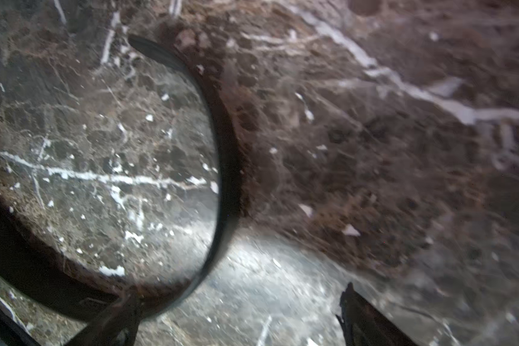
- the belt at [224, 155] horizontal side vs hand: Left
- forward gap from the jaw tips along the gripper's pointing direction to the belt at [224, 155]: 6.1 centimeters
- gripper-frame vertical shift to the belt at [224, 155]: 4.5 centimeters up
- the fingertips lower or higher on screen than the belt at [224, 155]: Lower
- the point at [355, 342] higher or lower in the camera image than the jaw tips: Lower
